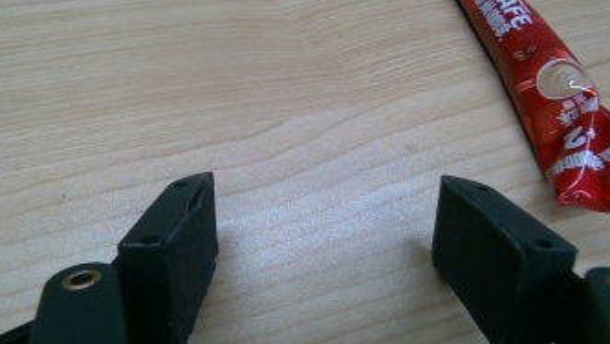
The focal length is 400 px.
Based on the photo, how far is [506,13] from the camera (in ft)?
0.470

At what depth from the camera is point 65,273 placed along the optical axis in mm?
63

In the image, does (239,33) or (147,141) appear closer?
(147,141)

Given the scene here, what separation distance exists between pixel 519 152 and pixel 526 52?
0.034m

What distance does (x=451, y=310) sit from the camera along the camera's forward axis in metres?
0.103

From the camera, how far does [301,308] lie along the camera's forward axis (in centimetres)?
10.1

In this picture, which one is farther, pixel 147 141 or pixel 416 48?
pixel 416 48

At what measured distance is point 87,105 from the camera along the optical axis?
131mm

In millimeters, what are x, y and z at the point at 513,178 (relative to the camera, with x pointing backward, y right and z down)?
(-125, 64, 2)

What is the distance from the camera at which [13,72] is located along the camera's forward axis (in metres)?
0.137

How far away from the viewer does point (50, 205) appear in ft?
0.365

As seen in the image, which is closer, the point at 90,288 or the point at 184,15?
the point at 90,288

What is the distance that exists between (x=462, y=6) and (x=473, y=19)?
0.52 inches

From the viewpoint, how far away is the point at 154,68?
0.141m

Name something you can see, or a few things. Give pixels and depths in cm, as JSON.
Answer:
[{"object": "stick", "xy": [555, 79], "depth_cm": 12.5}]

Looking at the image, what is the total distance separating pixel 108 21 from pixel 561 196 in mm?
167

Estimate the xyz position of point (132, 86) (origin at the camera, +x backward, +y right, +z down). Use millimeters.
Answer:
(-136, -60, -30)

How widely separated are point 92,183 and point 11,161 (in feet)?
0.092
